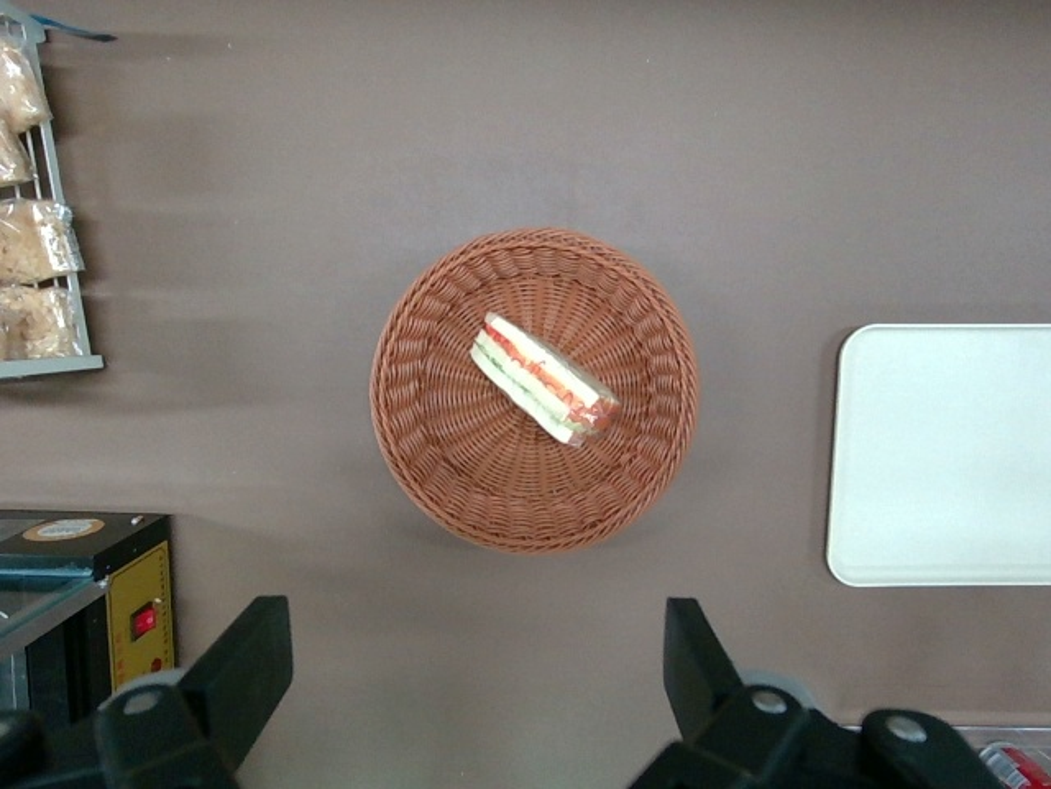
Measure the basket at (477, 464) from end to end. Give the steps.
Actual size ≈ 29.3 cm
Endpoints: (420, 505), (651, 274)
Size in the image = √((651 - 420)² + (505 - 274)²) = 327 px
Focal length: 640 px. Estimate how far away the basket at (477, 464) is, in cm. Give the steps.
Depth = focal length · actual size / size in the image = 640 · 29.3 / 327 = 57.3 cm
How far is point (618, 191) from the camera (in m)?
0.600
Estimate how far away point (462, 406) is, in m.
0.615
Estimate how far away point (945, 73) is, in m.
0.587
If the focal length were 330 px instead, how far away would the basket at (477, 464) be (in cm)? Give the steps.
Depth = focal length · actual size / size in the image = 330 · 29.3 / 327 = 29.6 cm
